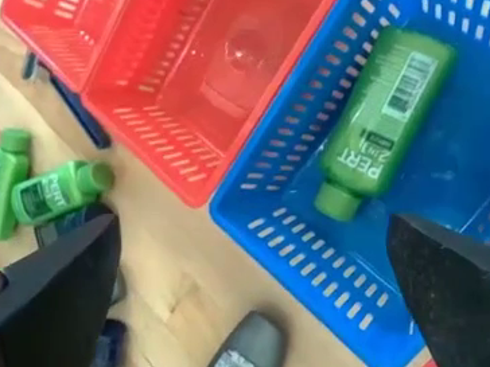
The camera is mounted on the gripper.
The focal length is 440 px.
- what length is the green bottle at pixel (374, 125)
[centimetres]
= 9.8
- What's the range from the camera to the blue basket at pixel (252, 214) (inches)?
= 9.2
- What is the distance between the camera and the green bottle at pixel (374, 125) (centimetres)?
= 21.0
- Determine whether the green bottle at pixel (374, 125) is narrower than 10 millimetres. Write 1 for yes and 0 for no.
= 0
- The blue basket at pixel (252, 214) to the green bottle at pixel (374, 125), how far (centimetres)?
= 7.7
